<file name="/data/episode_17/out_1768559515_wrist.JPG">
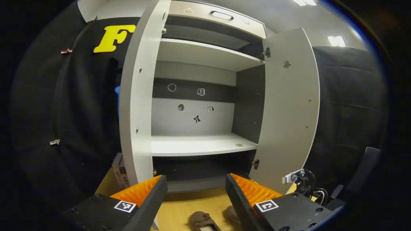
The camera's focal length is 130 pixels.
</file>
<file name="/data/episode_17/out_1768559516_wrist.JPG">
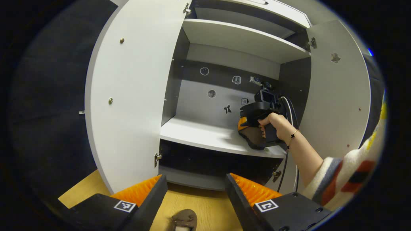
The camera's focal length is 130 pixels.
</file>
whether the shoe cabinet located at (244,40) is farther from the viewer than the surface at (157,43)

yes

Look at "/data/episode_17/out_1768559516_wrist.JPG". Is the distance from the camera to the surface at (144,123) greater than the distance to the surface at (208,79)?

no

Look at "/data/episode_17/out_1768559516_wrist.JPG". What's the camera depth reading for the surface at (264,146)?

38.1 cm

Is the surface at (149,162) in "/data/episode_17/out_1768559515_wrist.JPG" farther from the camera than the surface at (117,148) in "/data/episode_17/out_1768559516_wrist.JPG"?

yes

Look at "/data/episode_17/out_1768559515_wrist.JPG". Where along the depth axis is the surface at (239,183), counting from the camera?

11.4 cm

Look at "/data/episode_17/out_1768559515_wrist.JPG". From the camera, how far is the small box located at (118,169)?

36.4 cm

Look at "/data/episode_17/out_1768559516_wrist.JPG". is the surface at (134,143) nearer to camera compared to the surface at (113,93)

no

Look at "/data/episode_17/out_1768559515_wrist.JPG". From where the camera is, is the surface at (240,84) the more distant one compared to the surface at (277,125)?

yes

